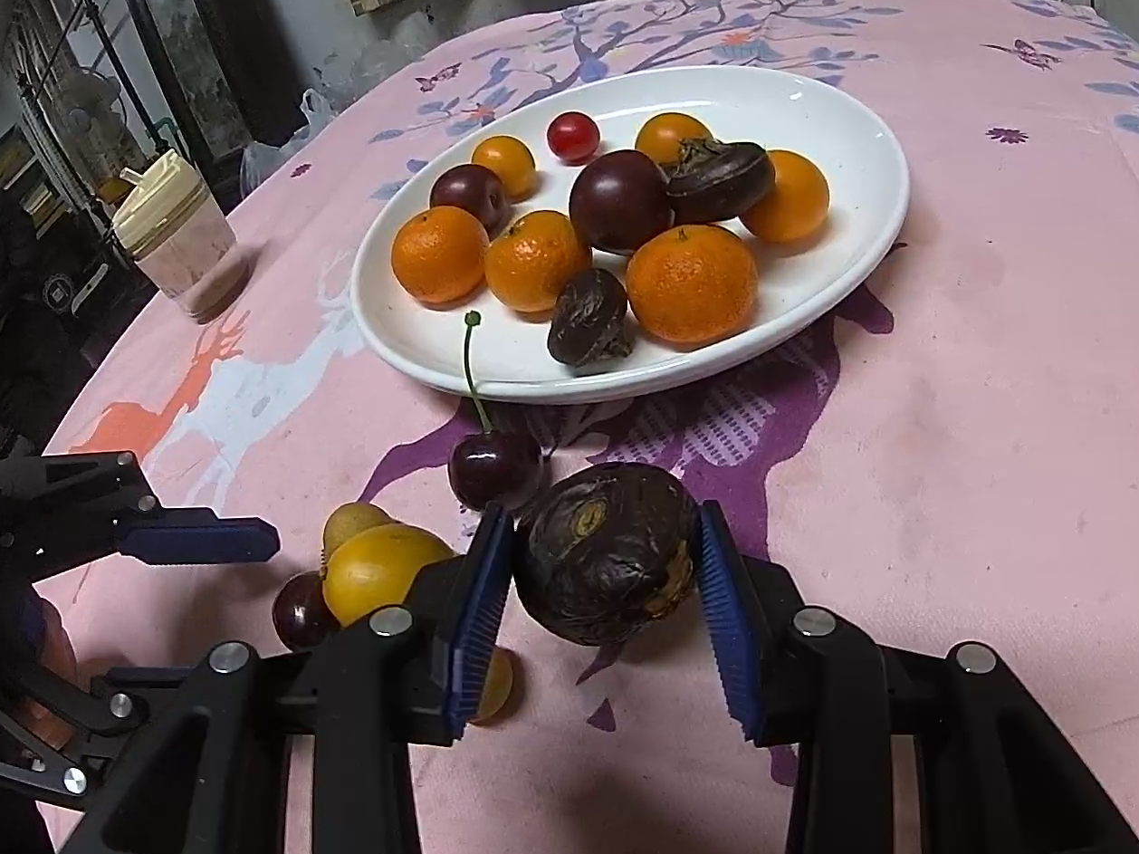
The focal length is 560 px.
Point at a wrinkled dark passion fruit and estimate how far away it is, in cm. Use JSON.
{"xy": [607, 551], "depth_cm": 10.3}
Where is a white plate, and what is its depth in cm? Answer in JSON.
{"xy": [877, 172], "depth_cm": 20.3}
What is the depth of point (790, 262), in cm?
20.7
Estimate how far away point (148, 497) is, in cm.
13.9
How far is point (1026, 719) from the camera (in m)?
0.048
